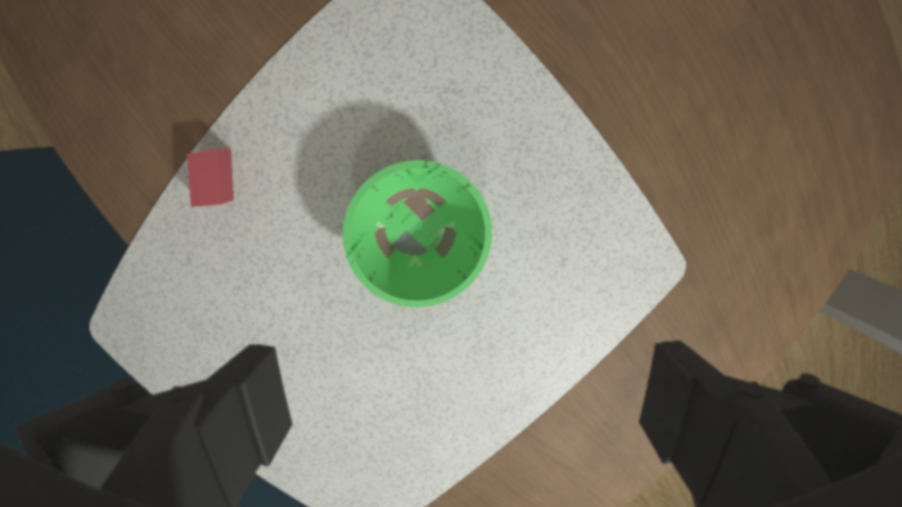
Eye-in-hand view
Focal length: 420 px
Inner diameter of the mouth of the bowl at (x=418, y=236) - 8.6 centimetres
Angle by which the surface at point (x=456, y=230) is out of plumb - 34 deg
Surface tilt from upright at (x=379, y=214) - 34 deg
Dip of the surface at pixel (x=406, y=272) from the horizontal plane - 57 deg
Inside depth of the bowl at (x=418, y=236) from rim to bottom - 3.7 centimetres
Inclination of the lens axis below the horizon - 74 deg
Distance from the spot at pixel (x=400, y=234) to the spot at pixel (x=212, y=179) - 14.0 centimetres
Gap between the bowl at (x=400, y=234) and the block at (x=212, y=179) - 9.3 centimetres
